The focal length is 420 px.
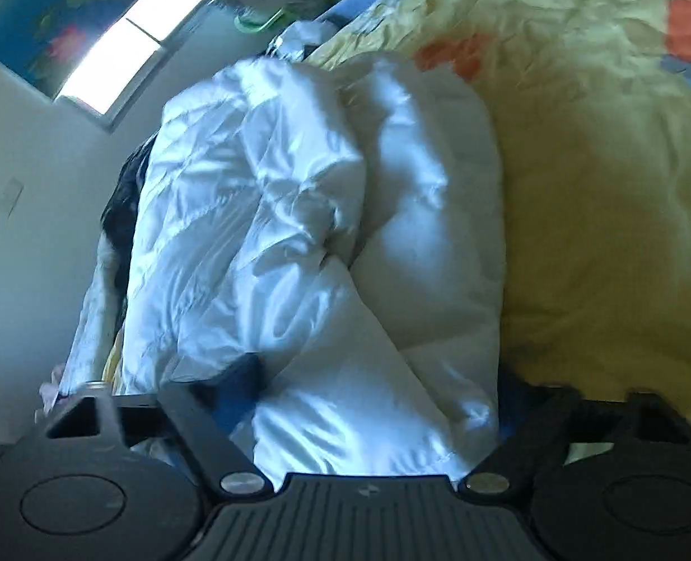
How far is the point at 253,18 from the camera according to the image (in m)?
1.78

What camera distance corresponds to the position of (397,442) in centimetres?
10.5

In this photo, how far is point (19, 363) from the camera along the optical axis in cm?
167.4

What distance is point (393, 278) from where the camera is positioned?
132mm

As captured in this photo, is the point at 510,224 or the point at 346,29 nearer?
the point at 510,224

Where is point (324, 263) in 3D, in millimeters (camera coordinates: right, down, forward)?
(-7, -6, 136)

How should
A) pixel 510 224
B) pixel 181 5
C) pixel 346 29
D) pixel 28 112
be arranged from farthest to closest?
pixel 181 5 > pixel 28 112 > pixel 346 29 > pixel 510 224

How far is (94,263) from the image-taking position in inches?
73.39

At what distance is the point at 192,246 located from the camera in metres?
0.21

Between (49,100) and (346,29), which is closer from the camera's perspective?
(346,29)

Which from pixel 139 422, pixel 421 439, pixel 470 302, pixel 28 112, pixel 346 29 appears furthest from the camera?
pixel 28 112

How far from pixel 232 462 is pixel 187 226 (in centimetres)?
17.8

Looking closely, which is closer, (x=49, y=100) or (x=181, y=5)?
(x=49, y=100)

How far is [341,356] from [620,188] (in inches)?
4.85

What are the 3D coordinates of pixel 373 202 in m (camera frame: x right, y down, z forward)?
(0.010, -0.029, 0.152)

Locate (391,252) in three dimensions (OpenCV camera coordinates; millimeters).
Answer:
(15, -9, 137)

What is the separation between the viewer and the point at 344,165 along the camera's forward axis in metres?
0.15

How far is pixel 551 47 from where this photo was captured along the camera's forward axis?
0.20m

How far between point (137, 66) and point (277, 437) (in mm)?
2372

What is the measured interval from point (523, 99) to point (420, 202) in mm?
118

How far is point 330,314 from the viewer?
12.4 centimetres

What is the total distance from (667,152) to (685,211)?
2.9 centimetres

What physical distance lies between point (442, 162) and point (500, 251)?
41mm
